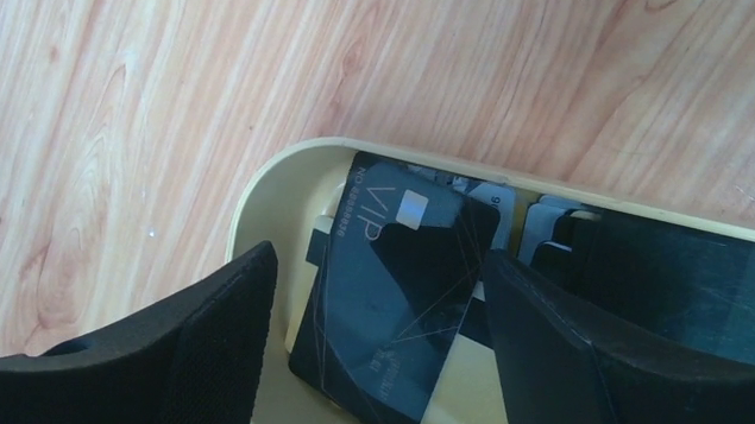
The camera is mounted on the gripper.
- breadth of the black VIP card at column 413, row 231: 5 centimeters
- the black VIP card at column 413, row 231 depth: 16 centimeters
